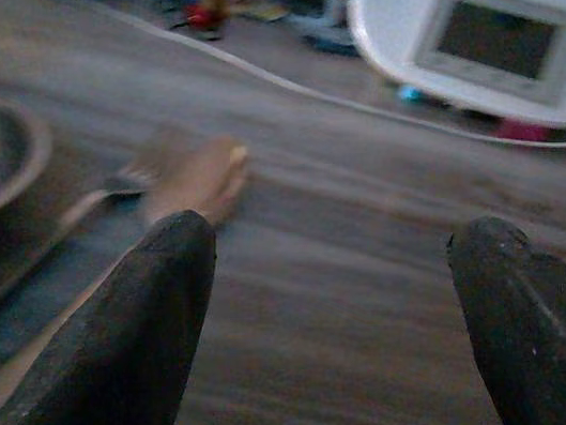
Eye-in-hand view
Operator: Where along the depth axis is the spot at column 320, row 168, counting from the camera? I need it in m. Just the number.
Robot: 0.252
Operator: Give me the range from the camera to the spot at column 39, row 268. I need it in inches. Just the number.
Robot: 6.2
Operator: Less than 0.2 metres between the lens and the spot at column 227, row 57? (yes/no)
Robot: no
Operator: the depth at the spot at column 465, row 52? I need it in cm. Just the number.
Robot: 34.2
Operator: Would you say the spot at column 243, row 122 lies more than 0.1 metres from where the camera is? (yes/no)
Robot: yes
